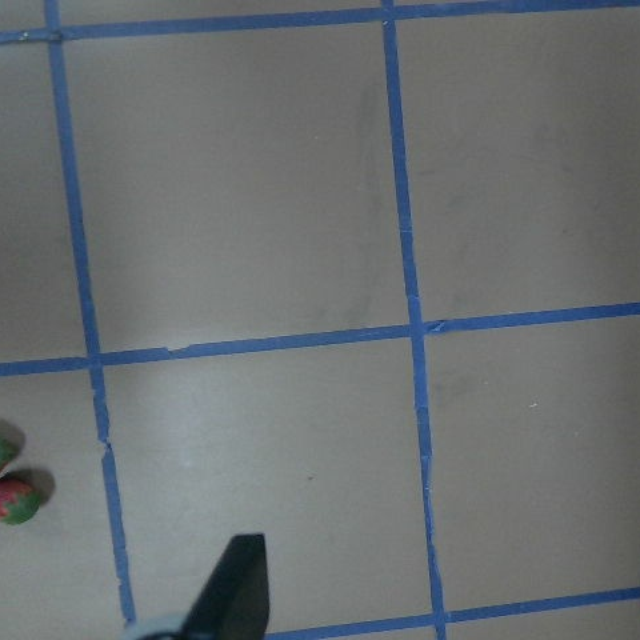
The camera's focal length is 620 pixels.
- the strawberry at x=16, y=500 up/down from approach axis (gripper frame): 10.0 cm down
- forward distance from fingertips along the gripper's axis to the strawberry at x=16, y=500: 27.2 cm
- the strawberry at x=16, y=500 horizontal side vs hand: left
